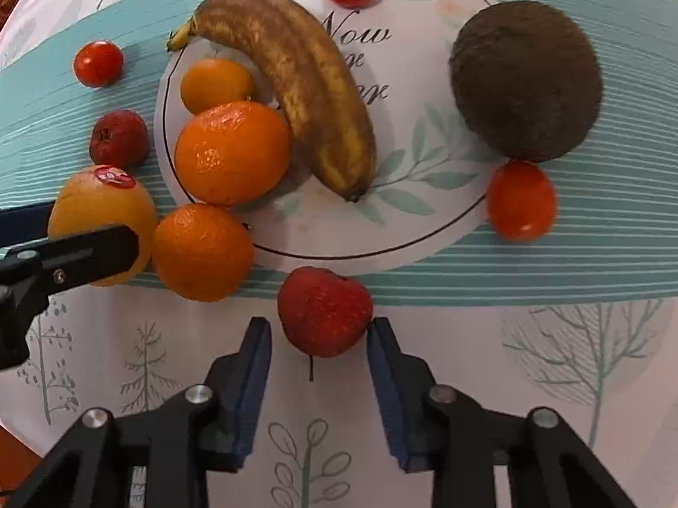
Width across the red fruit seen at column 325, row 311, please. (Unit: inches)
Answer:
Roughly 1.2in.
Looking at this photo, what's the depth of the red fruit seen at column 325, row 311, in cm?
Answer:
Roughly 11.0cm.
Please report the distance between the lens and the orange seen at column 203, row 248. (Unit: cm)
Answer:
Roughly 12.0cm.
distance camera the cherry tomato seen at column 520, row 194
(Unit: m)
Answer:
Roughly 0.109m.
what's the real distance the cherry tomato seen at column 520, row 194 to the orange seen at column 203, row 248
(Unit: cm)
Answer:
Roughly 11.4cm.
